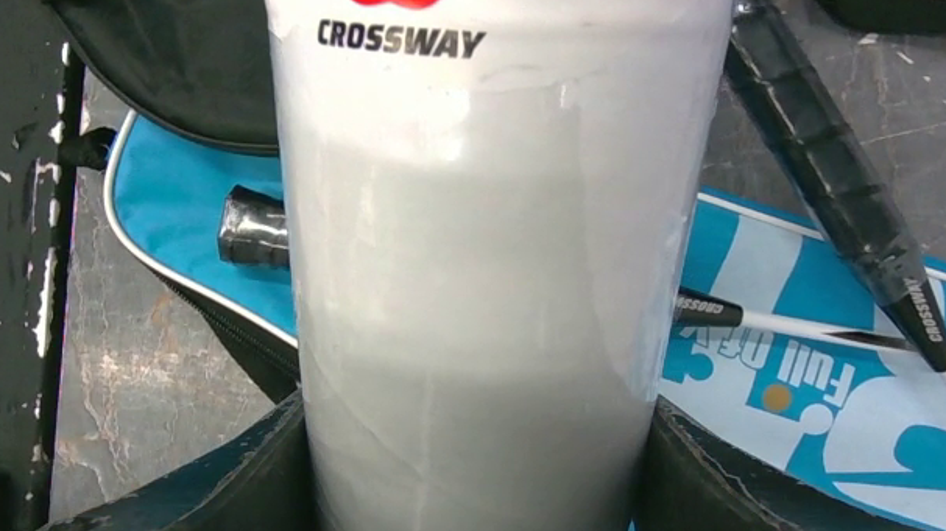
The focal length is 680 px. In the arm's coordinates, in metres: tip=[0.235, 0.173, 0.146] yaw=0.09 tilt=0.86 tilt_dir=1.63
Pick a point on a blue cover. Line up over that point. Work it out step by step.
Blue cover: at (836, 411)
Where the gripper would land: (479, 400)
Error right in the picture ≈ 0.150 m
Error up in the picture ≈ -0.023 m
Picture right, in the arm's axes = (cos(yaw), sin(yaw)) = (cos(0.09), sin(0.09)) = (0.996, 0.090)
Picture up, in the arm's axes = (-sin(yaw), cos(yaw)) = (-0.090, 0.996)
Move = error right * picture right + error up * picture up = 0.150 * (0.996, 0.090) + (-0.023) * (-0.090, 0.996) = (0.151, -0.009) m
New position = tip + move = (0.235, 0.173) + (0.151, -0.009) = (0.386, 0.164) m
Distance to move = sqrt(0.151^2 + (-0.009)^2) = 0.151 m
Lined up before the move (within 0.02 m)? 0.151 >= 0.02, so no
